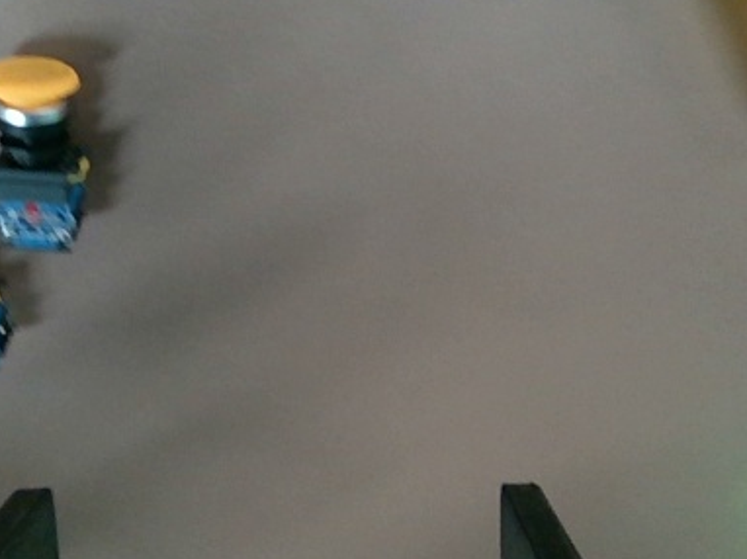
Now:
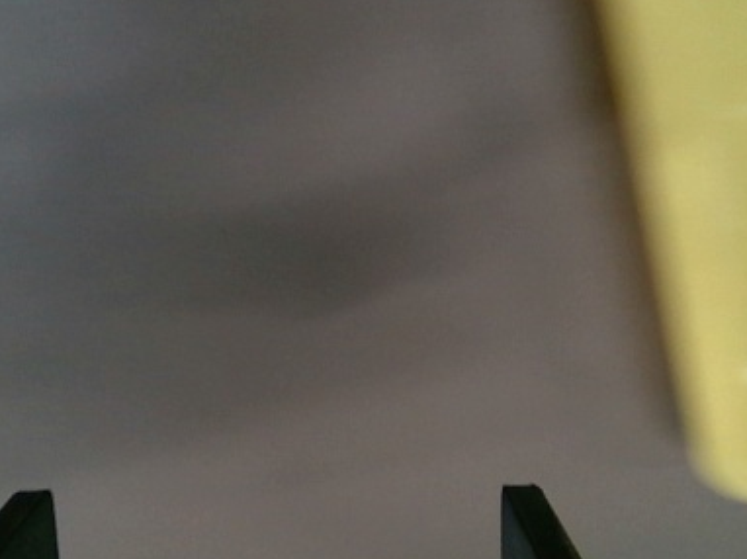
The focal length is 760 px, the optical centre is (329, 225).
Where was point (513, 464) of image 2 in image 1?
[644, 180]
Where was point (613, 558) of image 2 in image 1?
[745, 261]
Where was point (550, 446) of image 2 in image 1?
[670, 153]
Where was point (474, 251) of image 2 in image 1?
out of view
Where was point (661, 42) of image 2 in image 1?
out of view
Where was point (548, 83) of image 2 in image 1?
out of view
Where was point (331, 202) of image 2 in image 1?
out of view
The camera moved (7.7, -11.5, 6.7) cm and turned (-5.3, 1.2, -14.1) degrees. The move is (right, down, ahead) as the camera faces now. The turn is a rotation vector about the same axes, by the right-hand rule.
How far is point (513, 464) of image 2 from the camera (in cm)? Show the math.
Same point in image 1: (644, 180)
Lens distortion: small
Without the rotation = (644, 180) rotated by (5.3, -1.2, 14.1) degrees = (637, 187)
Parallax in y = 187 - 464 = -277 px
Pixels from centre = 187 - 225 = -38 px
Depth = (focal length * move down - pixels from centre * move ahead) / parallax = (760 * (-11.5) - (-38) * 6.7) / (-277) = (-8740 - (-254.6)) / (-277) = -8485.4 / (-277) = 30.6 cm
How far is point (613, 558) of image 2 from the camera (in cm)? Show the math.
Same point in image 1: (745, 261)
Lens distortion: small
Without the rotation = (745, 261) rotated by (5.3, -1.2, 14.1) degrees = (710, 288)
Parallax in y = 288 - 558 = -270 px
Pixels from centre = 288 - 225 = 63 px
Depth = (focal length * move down - pixels from centre * move ahead) / parallax = (760 * (-11.5) - 63 * 6.7) / (-270) = (-8740 - 422.1) / (-270) = -9162.1 / (-270) = 33.9 cm
